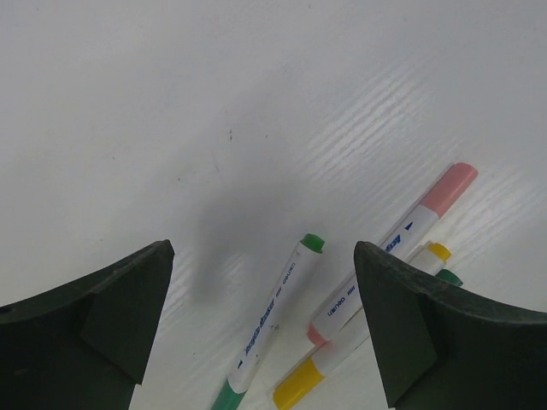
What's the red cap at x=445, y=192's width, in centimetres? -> 1.3 centimetres.
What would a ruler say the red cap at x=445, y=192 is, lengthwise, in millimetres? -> 31 millimetres.
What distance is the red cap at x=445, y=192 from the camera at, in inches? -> 6.8 inches.
